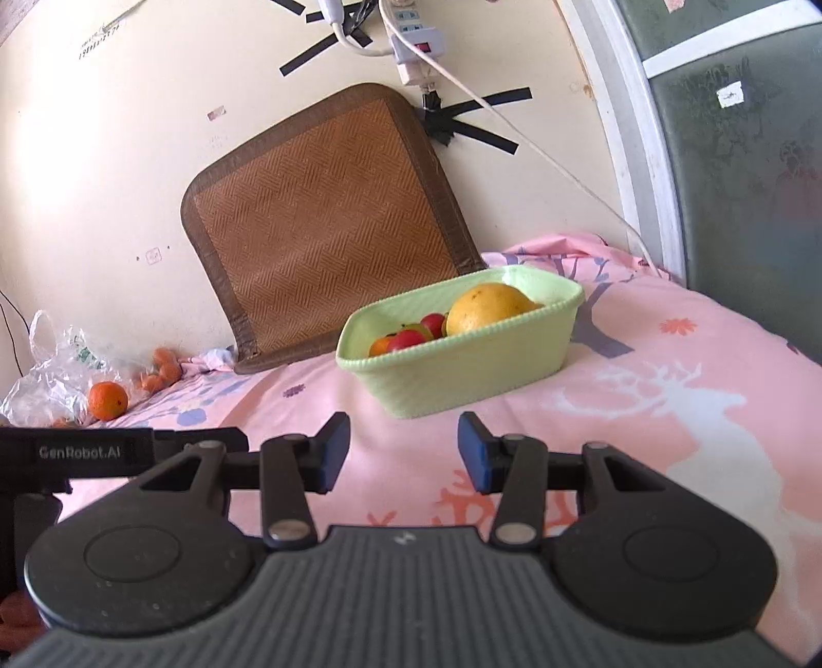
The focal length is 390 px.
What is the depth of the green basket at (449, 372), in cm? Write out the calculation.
Real span ≈ 14.4 cm
Opposite edges: (351, 372), (577, 307)
Span in the image = √((577 - 351)² + (372 - 307)²) = 235 px
Depth = focal length × real span / span in the image = 390 × 14.4 / 235 = 23.9 cm
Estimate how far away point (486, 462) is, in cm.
9.5
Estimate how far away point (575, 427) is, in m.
0.189
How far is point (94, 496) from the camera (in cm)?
24.5
